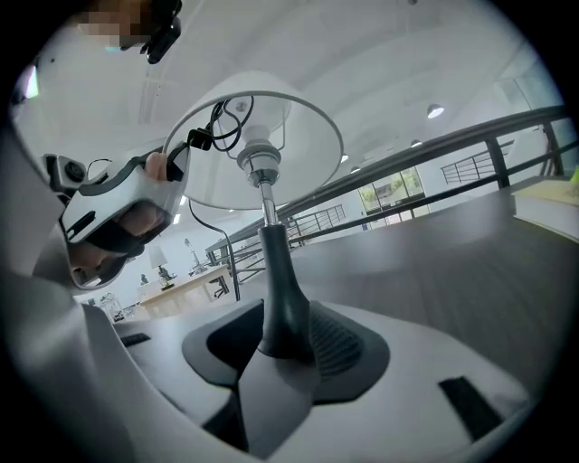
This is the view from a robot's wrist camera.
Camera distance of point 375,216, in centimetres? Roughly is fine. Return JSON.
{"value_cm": 64}
